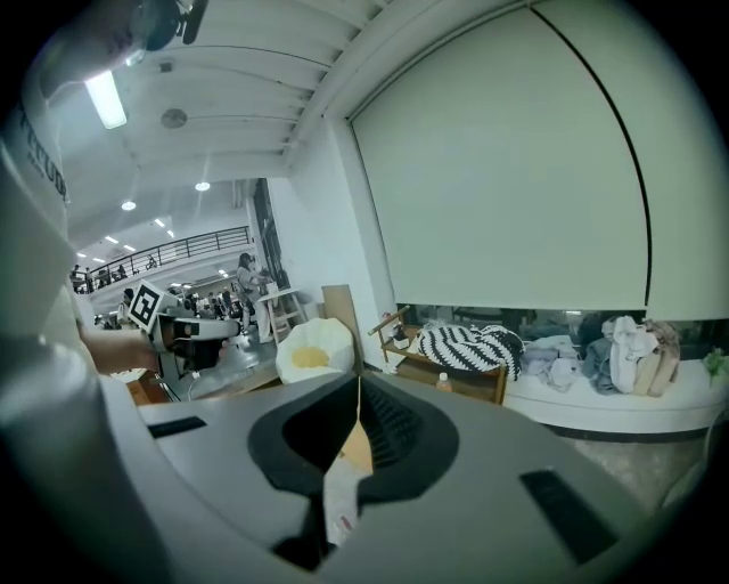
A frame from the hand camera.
**Pick the farther one: the surface at [377, 196] or the surface at [256, 349].**
the surface at [256, 349]

**what is distance of the surface at [312, 202] to the camera
Measure in feet.**
about 5.9 feet

**What depth does the camera see the surface at [309, 335] at? Measure in feet.**
about 6.4 feet

**If I'm looking through this camera, how far away is the surface at [518, 301]? Measure in feet.**
about 2.6 feet

**At what distance from the camera does the surface at [272, 362] appear? Measure in feet.**
about 6.6 feet

